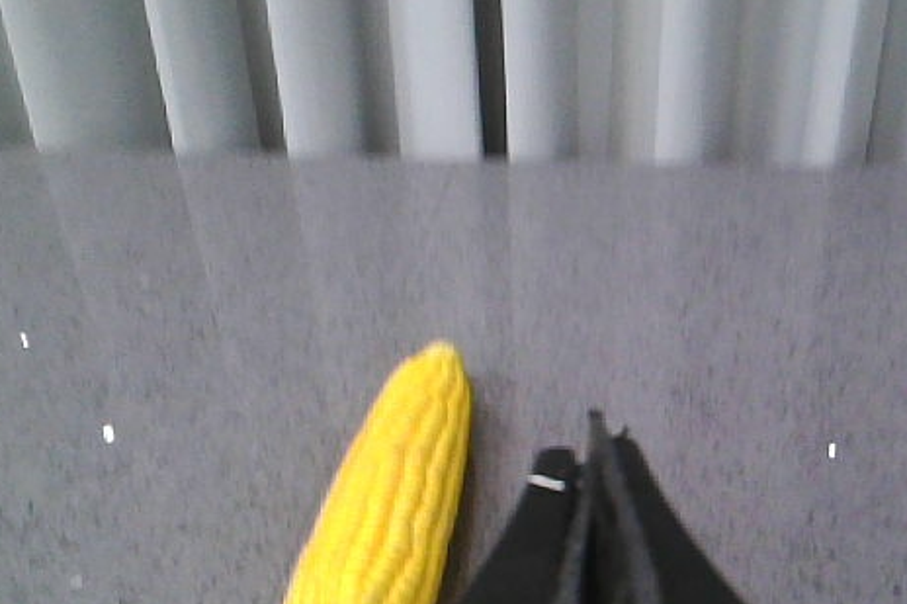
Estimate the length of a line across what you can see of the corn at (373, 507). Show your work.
Actual span ~ 4.7 cm
Edge pixels: (329, 493), (450, 533)
Span in the image = sqrt((450 - 329)**2 + (533 - 493)**2) = 127 px
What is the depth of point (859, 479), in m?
0.429
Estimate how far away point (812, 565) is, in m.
0.386
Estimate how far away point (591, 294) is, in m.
0.567
